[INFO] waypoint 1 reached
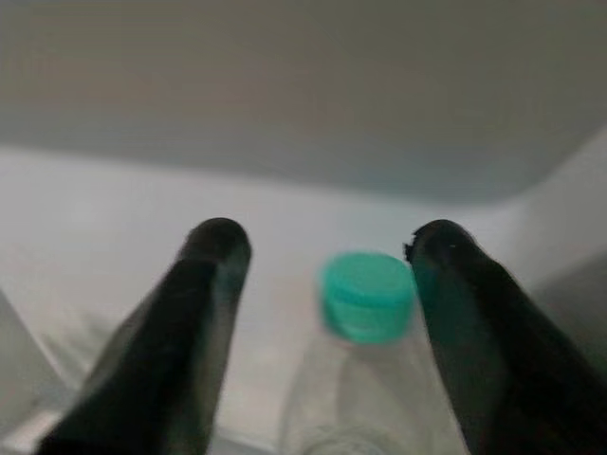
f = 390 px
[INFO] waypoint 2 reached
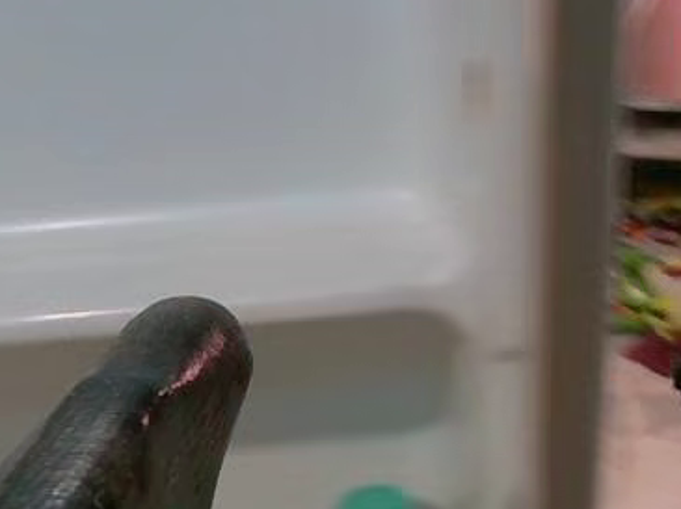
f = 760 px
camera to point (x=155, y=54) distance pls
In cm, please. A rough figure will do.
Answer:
22 centimetres
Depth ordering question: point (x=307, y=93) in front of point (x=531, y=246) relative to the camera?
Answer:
no
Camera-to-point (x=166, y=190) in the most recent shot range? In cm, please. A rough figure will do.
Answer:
24 centimetres
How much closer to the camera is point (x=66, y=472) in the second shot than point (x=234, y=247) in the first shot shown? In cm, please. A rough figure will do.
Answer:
3 centimetres
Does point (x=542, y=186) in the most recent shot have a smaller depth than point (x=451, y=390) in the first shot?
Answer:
no
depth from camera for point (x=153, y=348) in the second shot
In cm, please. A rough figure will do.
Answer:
8 centimetres
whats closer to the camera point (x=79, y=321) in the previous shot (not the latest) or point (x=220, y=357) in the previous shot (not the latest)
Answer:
point (x=220, y=357) in the previous shot (not the latest)
